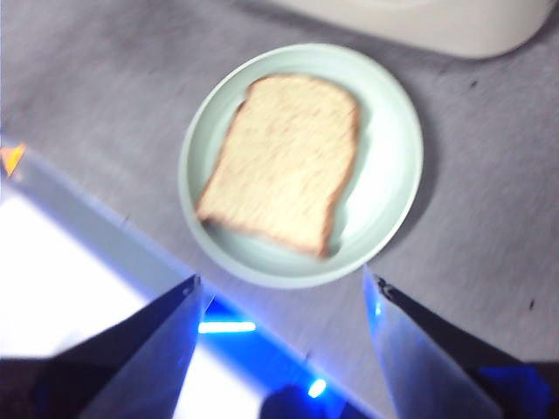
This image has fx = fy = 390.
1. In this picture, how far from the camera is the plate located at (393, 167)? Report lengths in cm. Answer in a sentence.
Its depth is about 30.2 centimeters.
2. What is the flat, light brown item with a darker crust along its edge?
A slice of bread
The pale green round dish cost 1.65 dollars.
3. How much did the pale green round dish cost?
1.65 dollars
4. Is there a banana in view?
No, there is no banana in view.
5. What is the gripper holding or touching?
The gripper doesn't appear to be holding or touching anything.
